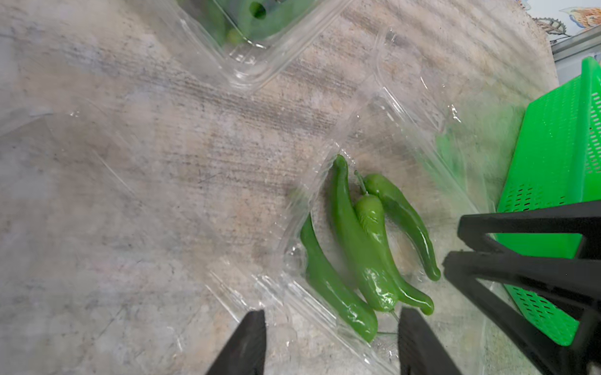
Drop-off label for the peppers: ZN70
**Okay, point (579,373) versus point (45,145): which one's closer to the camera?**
Point (579,373)

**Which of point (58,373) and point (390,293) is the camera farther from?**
Point (390,293)

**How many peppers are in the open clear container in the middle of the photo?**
There are four peppers in the open container.

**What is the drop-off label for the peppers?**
The drop-off label for the peppers is ZN70.

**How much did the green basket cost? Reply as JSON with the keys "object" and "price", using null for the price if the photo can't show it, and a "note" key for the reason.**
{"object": "green basket", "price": null, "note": "The price can't be told from the photo."}

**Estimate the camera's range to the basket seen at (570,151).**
About 306mm

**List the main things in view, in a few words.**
Green peppers, clear plastic containers, green basket, black gripper fingers

